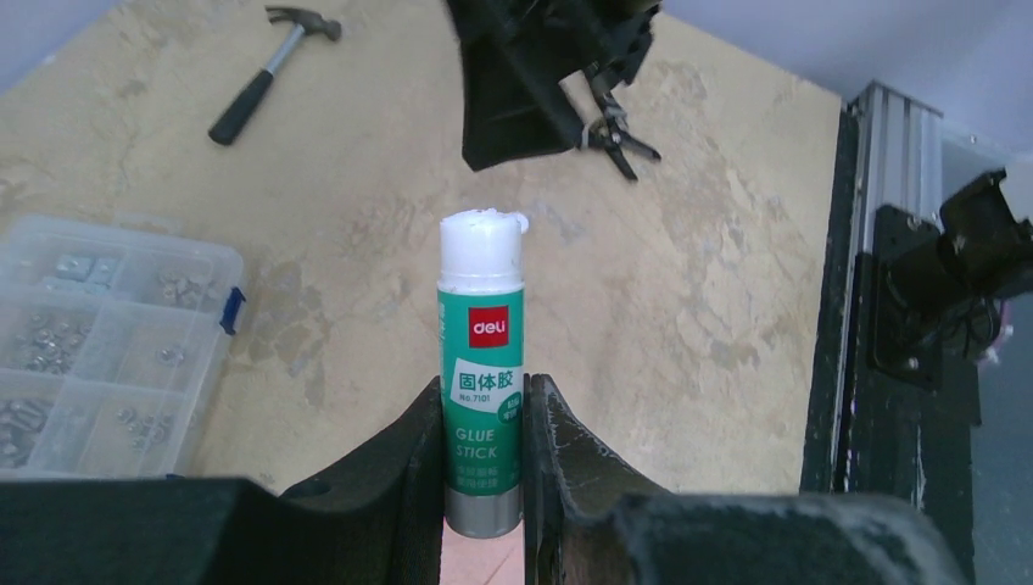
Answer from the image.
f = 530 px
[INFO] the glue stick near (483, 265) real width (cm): 1.8
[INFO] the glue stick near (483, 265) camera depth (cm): 11.0
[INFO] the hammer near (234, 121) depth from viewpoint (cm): 42.9
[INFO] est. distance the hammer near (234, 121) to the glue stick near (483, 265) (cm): 41.8
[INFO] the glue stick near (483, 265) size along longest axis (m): 0.076
